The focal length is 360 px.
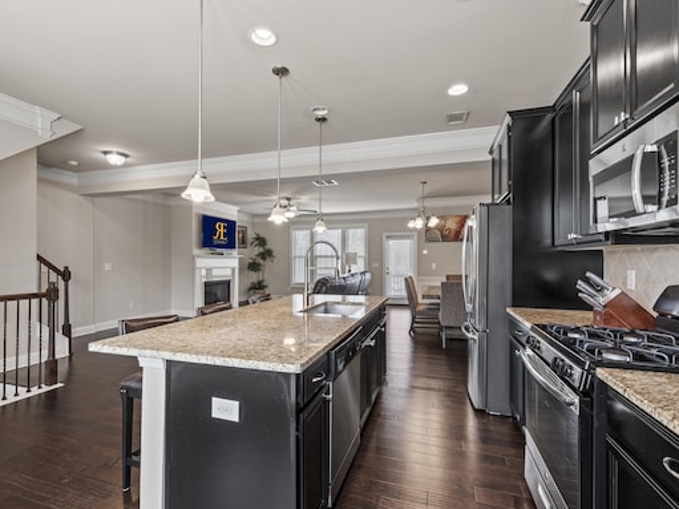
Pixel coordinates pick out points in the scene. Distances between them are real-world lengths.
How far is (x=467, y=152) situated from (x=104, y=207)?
5.80 metres

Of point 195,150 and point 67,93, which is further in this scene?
point 195,150

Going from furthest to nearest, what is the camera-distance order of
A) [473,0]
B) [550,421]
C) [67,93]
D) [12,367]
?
[12,367]
[67,93]
[473,0]
[550,421]

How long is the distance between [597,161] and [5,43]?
144 inches

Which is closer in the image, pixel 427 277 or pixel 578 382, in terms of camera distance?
pixel 578 382

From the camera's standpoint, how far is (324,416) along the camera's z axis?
5.41 ft

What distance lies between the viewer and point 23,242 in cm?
381

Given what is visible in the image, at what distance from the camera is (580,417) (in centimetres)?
133

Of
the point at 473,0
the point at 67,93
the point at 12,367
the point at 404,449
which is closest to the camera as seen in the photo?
the point at 473,0

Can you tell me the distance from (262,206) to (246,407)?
26.7ft

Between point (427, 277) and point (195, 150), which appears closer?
point (195, 150)

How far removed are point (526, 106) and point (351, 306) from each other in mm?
2440

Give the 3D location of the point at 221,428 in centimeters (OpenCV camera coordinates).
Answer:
(-49, 71, 143)

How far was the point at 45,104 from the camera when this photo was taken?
10.6ft

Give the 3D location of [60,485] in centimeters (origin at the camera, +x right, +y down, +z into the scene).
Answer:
(-156, 129, 191)

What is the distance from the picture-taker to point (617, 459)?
1166 mm

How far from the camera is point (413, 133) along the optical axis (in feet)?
13.1

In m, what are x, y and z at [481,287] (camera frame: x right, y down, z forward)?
(1.17, 0.28, 3.03)

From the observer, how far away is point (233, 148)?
14.5ft

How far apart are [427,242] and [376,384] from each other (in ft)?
22.3

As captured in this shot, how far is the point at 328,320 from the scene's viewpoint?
227cm

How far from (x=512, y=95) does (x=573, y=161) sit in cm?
99

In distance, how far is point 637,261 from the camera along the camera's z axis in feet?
7.87
